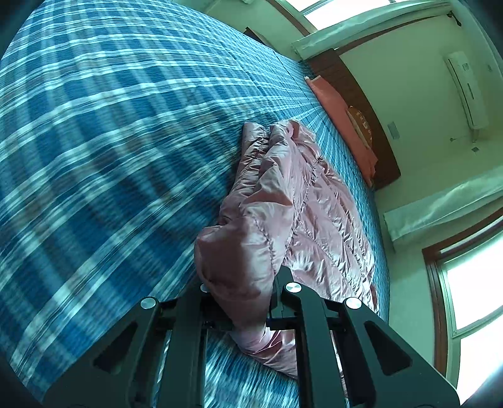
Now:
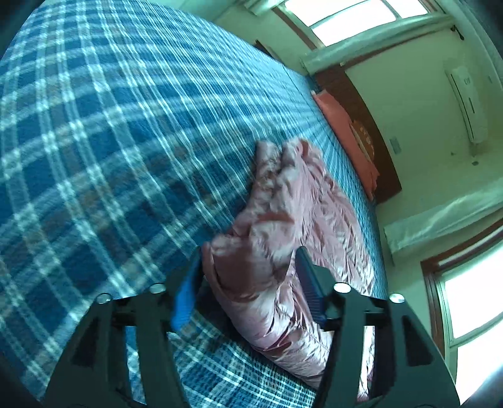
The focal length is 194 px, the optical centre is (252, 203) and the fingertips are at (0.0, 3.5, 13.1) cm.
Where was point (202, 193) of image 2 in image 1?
[159, 190]
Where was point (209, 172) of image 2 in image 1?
[171, 165]
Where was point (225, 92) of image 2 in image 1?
[198, 75]
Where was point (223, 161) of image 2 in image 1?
[188, 150]
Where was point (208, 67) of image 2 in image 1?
[180, 51]
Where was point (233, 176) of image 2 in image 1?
[201, 166]
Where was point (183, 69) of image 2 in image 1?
[149, 54]
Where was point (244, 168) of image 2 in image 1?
[216, 157]
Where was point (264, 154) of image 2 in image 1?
[249, 135]
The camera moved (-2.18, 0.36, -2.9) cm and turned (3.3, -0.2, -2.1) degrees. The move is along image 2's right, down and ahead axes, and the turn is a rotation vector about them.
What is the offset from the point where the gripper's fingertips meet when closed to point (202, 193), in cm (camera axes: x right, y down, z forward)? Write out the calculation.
Same point in image 1: (159, 190)
Lens distortion: too large to triangulate
Depth ≈ 14.6 cm
Right of the camera = (x - centre x) · depth / focal length = (202 - 252) · 14.6 / 194 = -3.8 cm
Down from the camera = (y - centre y) · depth / focal length = (193 - 203) · 14.6 / 194 = -0.8 cm
From the fingertips = (right, down, depth) - fingertips = (-3.8, -0.8, 14.6) - (0.0, 3.5, 13.1) = (-3.8, -4.3, 1.5) cm
Is that point where the fingertips would close? no
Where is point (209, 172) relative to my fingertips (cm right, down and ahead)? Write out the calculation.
Same point in image 1: (171, 165)
Lens distortion: too large to triangulate
Depth ≈ 15.9 cm
Right of the camera = (x - centre x) · depth / focal length = (209 - 252) · 15.9 / 194 = -3.5 cm
Down from the camera = (y - centre y) · depth / focal length = (172 - 203) · 15.9 / 194 = -2.5 cm
From the fingertips = (right, down, depth) - fingertips = (-3.5, -2.5, 15.9) - (0.0, 3.5, 13.1) = (-3.5, -6.0, 2.8) cm
Is that point where the fingertips would close? no
